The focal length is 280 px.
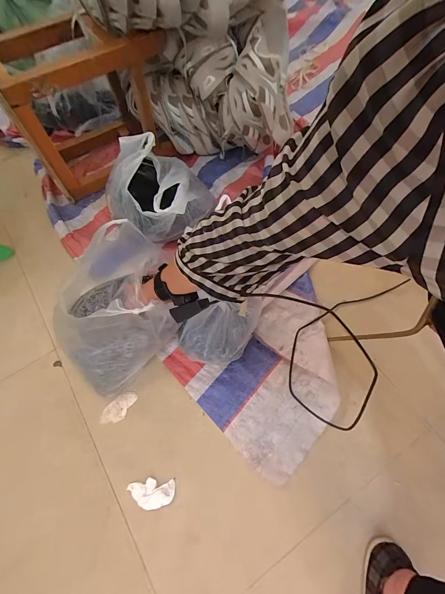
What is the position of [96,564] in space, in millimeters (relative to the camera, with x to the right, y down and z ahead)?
(-259, 548, 564)

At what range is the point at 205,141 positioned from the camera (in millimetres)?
826

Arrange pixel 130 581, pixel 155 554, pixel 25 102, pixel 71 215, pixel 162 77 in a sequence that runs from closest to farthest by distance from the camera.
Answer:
pixel 155 554 < pixel 130 581 < pixel 25 102 < pixel 162 77 < pixel 71 215

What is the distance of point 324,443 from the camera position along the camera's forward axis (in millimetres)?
560

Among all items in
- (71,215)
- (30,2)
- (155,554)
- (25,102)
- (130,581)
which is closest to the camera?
(155,554)

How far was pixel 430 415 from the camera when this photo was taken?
0.577 metres

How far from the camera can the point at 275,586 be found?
1.563 feet

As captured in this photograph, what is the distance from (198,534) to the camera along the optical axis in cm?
50.7

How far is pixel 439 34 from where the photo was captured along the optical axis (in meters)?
0.120

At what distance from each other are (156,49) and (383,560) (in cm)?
110.4

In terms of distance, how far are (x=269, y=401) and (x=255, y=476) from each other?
0.470ft

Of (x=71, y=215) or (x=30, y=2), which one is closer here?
(x=71, y=215)

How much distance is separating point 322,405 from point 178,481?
12.98 inches

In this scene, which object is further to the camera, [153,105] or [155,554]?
[153,105]

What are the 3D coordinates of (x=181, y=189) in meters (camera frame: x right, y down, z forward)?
(-0.085, -0.221, 0.571)

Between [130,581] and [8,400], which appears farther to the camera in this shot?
[8,400]

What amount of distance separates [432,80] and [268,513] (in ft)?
2.084

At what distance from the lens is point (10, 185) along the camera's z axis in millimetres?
912

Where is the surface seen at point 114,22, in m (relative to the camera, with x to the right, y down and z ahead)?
(-0.236, -0.598, 0.607)

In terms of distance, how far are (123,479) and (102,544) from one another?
0.606 ft

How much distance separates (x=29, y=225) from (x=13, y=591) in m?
0.906

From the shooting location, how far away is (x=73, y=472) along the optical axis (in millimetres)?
635

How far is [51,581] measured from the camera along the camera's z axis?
0.537 metres
